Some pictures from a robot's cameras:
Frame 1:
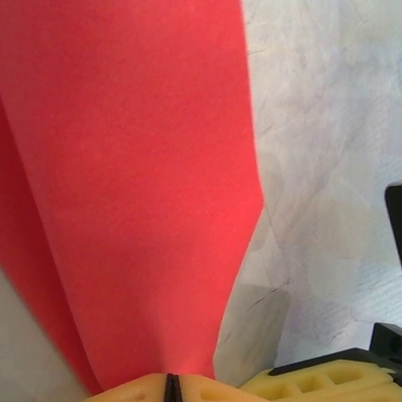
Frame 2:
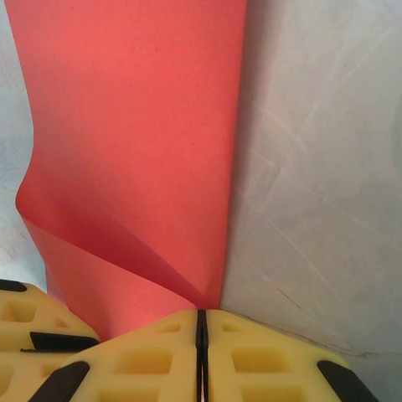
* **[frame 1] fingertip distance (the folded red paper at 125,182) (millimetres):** 50
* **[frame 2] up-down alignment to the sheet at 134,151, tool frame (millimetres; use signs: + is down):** -44
